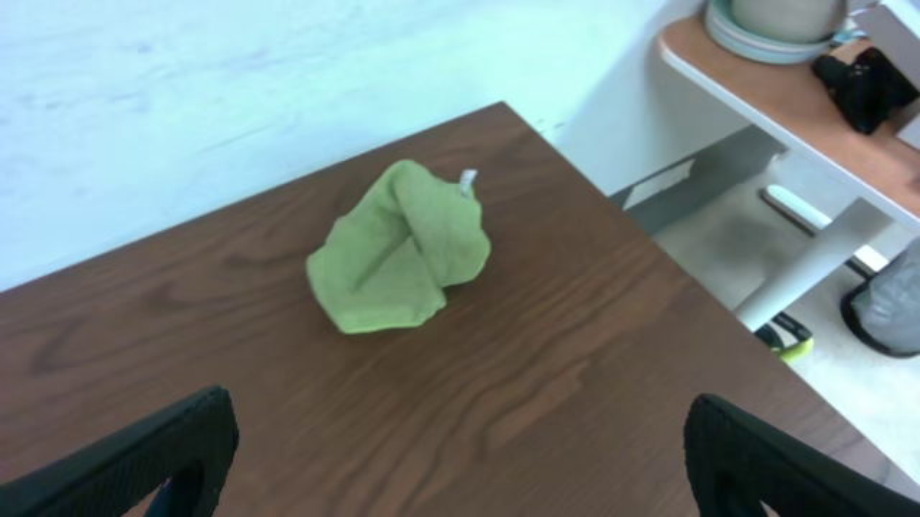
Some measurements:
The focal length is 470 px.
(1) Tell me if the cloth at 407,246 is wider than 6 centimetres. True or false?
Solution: true
